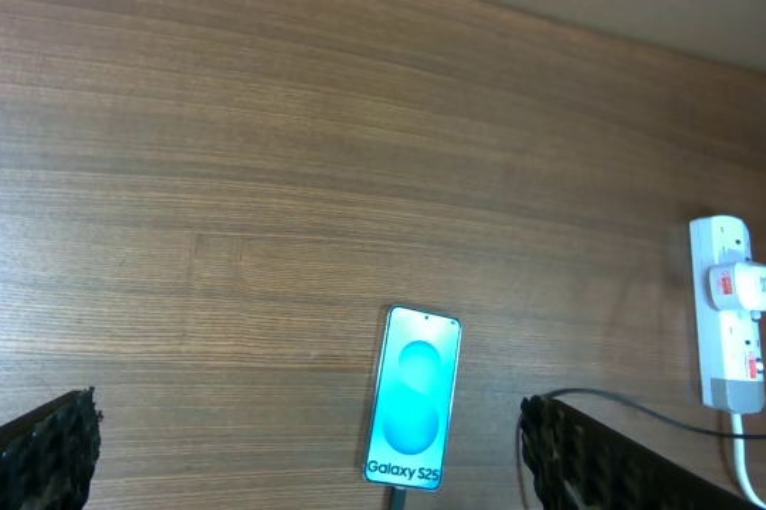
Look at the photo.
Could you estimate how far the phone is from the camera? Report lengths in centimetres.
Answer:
Approx. 40.1 centimetres.
